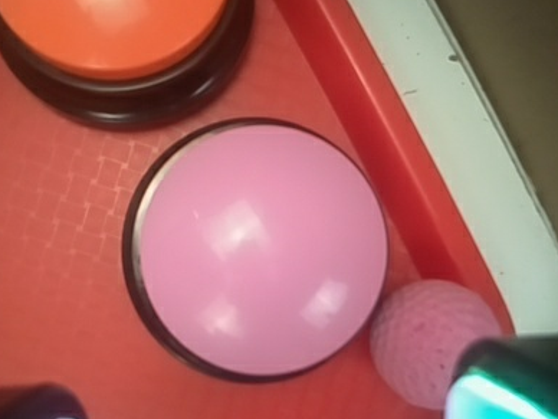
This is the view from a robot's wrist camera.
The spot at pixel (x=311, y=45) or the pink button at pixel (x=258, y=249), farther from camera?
The spot at pixel (x=311, y=45)
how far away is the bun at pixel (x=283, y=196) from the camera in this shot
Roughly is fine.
Bun not found
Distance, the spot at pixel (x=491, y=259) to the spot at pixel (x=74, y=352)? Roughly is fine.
157mm
